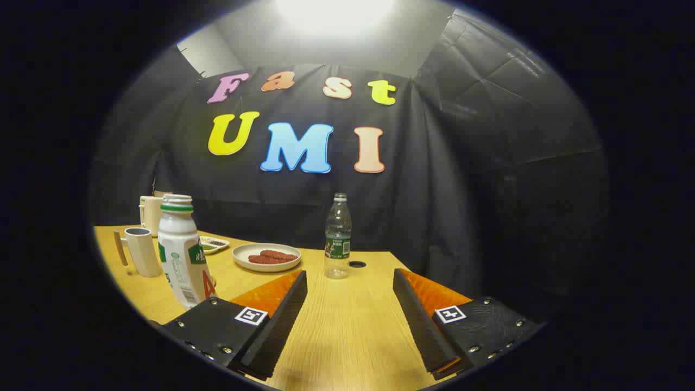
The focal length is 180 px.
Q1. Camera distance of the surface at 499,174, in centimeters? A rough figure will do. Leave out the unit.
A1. 42

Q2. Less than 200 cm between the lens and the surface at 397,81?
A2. Yes

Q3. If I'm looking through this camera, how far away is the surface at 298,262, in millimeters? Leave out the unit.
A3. 432

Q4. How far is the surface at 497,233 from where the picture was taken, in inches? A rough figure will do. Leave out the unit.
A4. 17

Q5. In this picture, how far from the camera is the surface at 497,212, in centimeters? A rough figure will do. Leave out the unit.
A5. 43

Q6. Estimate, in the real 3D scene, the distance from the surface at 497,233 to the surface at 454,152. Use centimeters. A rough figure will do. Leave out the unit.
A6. 44

